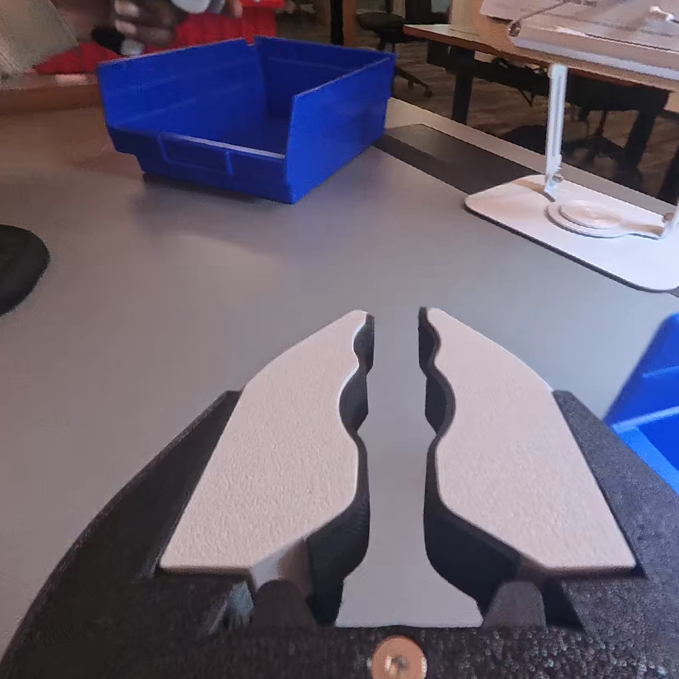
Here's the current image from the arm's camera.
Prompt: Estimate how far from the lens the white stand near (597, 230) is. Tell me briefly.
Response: 16.7 inches, roughly.

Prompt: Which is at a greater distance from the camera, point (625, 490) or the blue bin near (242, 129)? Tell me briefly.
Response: The more distant is the blue bin near (242, 129).

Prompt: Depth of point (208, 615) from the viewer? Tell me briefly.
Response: It's about 2.4 inches away.

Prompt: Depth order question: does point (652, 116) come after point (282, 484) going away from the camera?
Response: Yes.

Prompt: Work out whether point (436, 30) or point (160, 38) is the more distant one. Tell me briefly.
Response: Point (436, 30) is further away.

